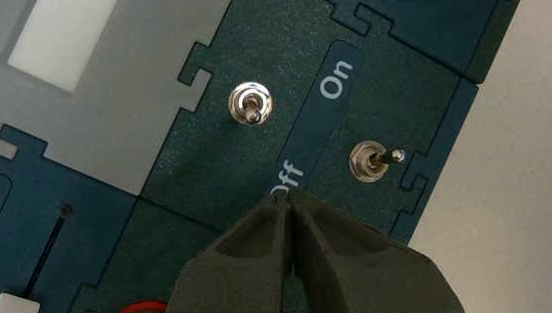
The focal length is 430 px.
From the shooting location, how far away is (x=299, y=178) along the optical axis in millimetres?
172

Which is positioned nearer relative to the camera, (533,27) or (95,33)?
(95,33)

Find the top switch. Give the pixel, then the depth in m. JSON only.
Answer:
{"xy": [250, 102], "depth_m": 0.165}

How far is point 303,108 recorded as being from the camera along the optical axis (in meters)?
0.17

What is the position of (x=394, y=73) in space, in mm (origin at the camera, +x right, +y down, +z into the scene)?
(48, -34, 175)

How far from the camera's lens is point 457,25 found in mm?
178

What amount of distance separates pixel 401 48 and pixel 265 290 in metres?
0.13

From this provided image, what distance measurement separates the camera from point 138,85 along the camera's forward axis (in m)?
0.16

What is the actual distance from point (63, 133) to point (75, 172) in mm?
15

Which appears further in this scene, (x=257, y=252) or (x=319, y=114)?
(x=319, y=114)

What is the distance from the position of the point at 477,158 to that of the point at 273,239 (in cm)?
12.7

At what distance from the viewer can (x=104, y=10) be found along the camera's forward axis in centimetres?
15.1

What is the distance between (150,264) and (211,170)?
42mm

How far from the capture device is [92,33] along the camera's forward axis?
151mm

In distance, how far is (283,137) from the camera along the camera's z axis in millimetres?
169

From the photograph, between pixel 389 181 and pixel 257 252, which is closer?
pixel 257 252

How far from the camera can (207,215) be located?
0.17 meters

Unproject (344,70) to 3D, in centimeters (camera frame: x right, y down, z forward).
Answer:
(2.7, -3.4, 17.1)
